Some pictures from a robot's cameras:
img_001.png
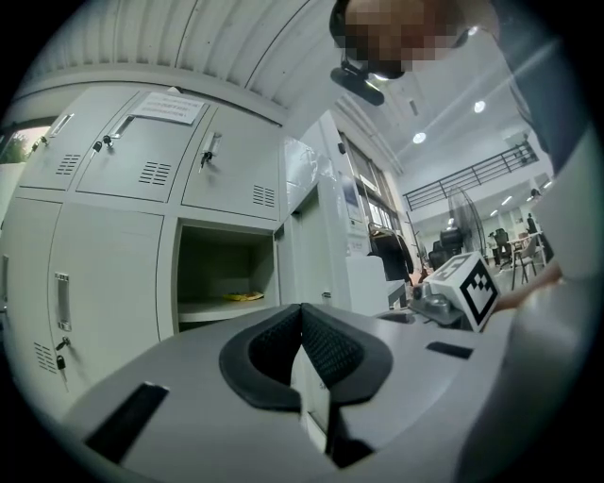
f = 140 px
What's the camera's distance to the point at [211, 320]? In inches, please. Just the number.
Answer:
10.9
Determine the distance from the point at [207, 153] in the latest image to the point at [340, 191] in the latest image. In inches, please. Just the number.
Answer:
60.0
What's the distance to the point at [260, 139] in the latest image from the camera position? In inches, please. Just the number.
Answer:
17.7
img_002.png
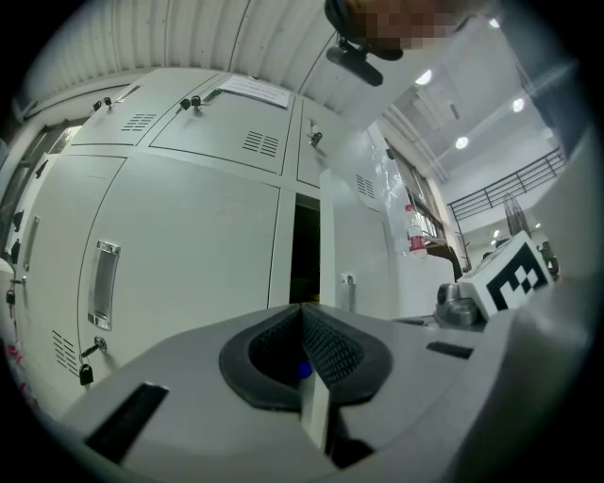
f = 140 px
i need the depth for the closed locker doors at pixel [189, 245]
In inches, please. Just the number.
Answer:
6.1
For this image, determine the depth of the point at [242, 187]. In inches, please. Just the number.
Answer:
8.3
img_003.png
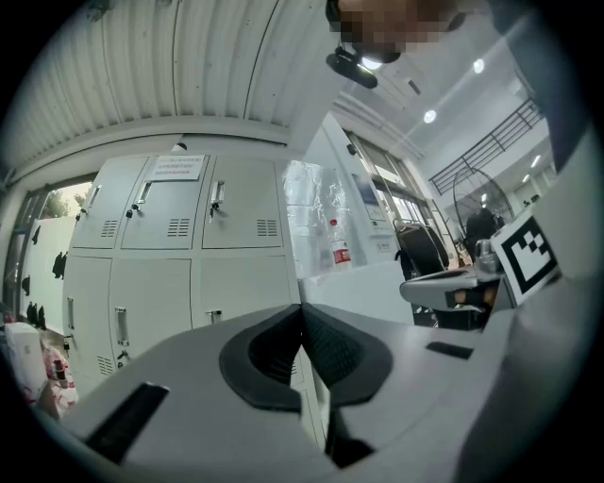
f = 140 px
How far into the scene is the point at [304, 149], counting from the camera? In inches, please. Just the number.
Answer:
57.7
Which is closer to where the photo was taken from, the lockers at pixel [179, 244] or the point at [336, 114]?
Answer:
lockers at pixel [179, 244]
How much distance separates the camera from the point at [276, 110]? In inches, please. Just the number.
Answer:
46.5
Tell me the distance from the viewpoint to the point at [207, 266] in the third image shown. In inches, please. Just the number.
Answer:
14.3
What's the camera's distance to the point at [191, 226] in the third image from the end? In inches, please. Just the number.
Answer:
10.9
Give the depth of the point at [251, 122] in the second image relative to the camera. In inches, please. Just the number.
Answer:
10.2
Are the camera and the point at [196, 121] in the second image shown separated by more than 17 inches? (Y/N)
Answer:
N.
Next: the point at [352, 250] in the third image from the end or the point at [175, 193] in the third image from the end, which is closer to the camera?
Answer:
point at [175, 193] in the third image from the end
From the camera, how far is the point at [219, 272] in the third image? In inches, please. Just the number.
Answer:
14.6
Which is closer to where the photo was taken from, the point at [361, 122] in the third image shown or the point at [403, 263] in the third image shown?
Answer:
point at [403, 263] in the third image shown
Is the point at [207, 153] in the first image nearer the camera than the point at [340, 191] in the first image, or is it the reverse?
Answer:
point at [207, 153] in the first image
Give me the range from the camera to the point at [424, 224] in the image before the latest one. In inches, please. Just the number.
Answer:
102.1
